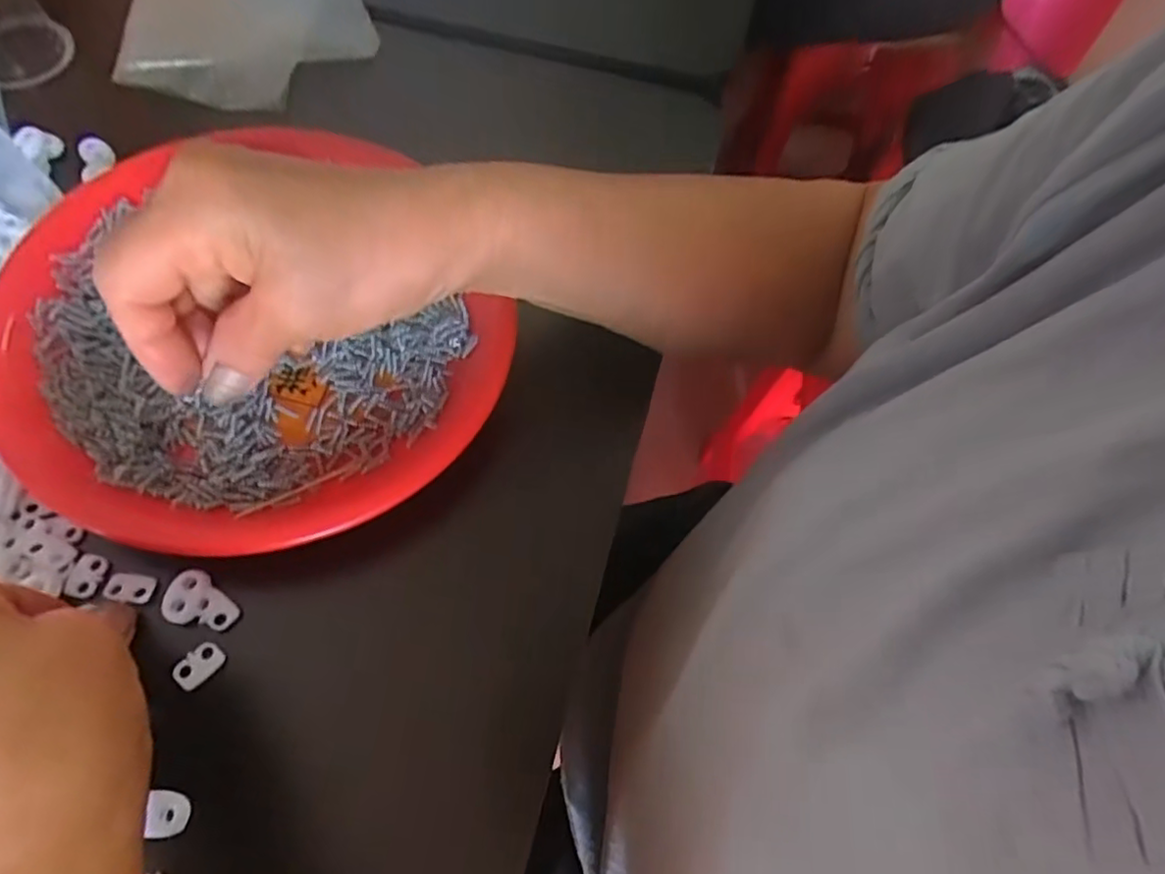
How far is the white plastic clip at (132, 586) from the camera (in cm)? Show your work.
Endpoints: (106, 583), (153, 593)
Real size ≈ 2.0 cm
Size in pixels = √((153 − 106)² + (593 − 583)²) = 48 px
Focal length ≈ 640 px
Depth = focal length × real size / size in pixels = 640 × 2.0 / 48 = 26.7 cm
